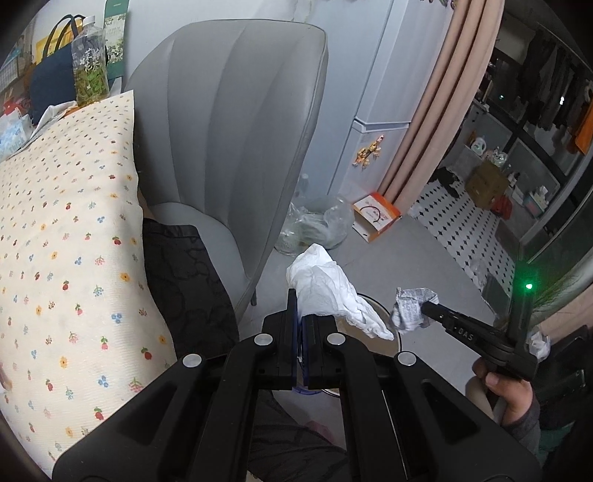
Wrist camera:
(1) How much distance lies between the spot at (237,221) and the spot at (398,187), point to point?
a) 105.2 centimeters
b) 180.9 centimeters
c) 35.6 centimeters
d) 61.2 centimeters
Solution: a)
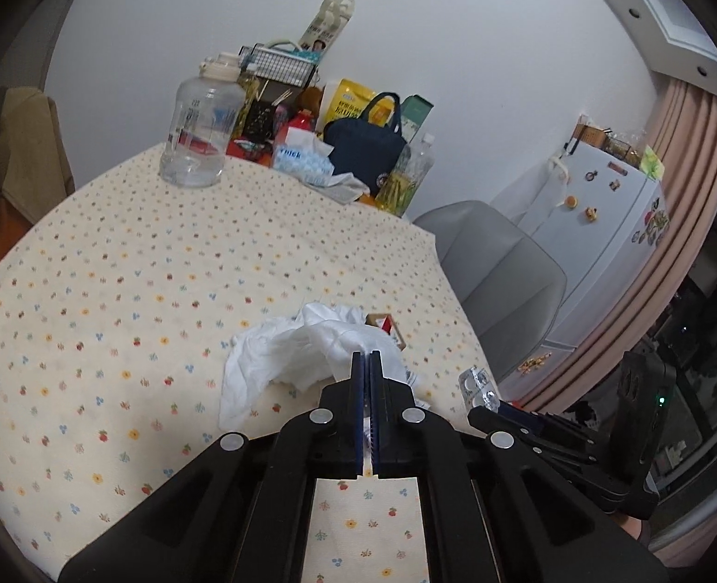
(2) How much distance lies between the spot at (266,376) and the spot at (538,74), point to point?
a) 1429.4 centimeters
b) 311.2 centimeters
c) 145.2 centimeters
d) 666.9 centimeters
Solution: c)
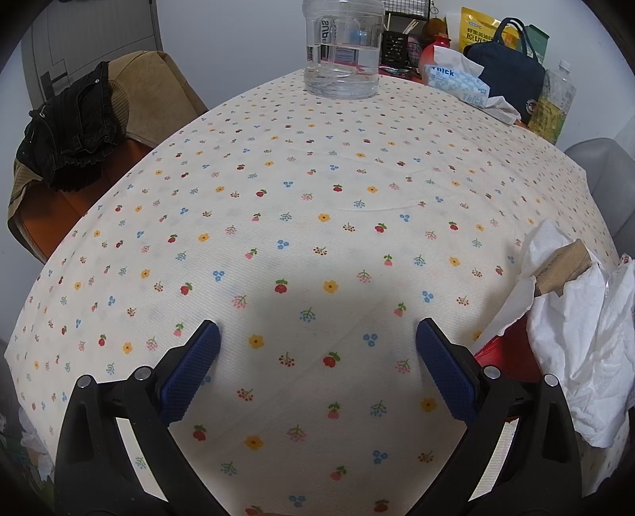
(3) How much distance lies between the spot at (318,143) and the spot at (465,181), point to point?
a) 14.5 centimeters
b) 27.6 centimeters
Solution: a)
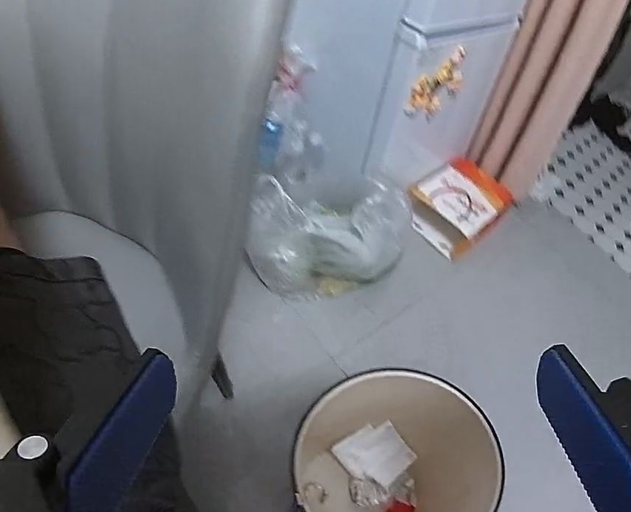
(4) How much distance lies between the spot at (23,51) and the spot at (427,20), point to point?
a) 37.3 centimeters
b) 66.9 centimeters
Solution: b)
